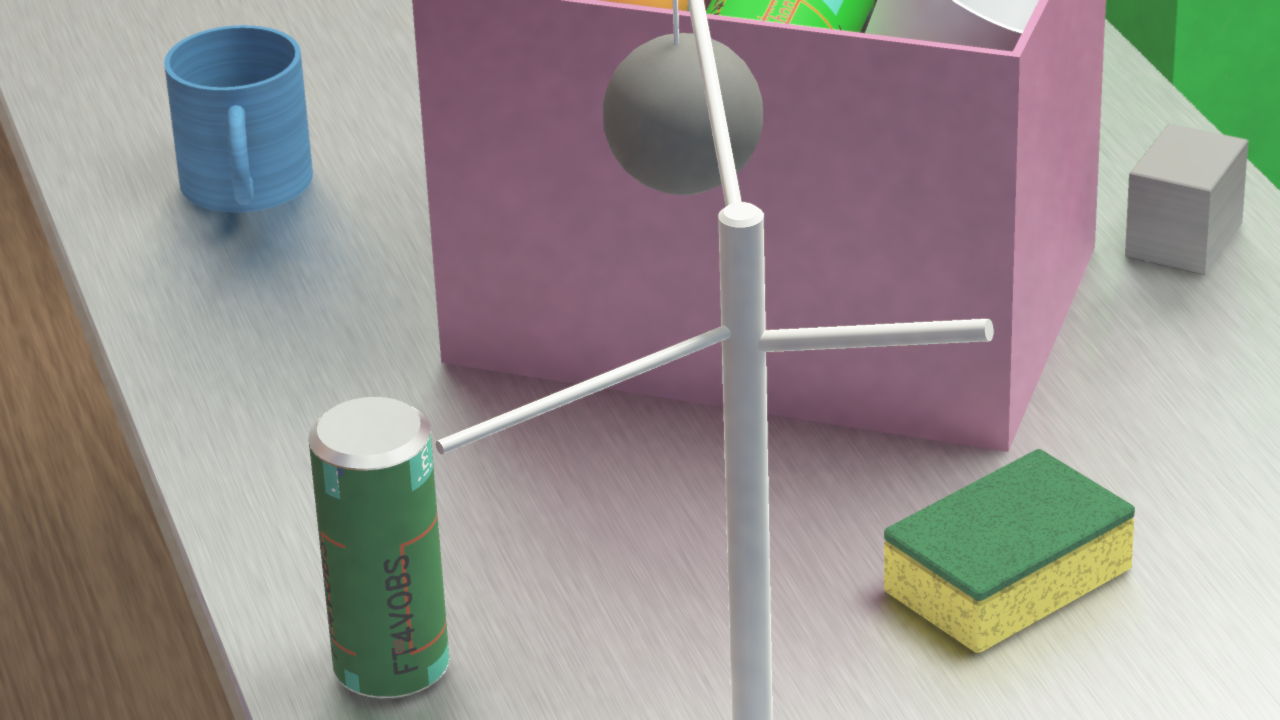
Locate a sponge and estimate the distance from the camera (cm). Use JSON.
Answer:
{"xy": [1008, 549], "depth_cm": 155.9}

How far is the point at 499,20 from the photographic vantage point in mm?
1647

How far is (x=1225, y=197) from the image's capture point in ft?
5.957

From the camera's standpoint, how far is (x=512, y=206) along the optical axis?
5.589ft

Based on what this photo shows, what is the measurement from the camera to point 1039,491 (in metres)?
1.596

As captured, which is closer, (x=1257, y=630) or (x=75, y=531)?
(x=1257, y=630)

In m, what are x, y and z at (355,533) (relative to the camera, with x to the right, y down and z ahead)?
(-0.124, 0.075, 1.487)

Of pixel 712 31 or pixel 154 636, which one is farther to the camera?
pixel 154 636

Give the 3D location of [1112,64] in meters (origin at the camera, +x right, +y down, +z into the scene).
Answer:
(0.278, -0.174, 2.014)

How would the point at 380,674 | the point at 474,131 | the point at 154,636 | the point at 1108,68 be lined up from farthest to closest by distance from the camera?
the point at 154,636 > the point at 1108,68 > the point at 474,131 > the point at 380,674

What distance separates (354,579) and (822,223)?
1.003 feet

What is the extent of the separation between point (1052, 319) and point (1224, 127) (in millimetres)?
1354

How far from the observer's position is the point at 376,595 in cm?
150.4

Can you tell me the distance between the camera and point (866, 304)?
1.667 m

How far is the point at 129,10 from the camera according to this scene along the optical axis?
83.33 inches

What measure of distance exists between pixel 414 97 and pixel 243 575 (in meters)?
0.467

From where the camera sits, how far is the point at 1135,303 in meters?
1.796

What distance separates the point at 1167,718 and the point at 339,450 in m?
0.383

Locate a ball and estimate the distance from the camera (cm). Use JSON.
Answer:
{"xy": [676, 115], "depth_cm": 138.7}
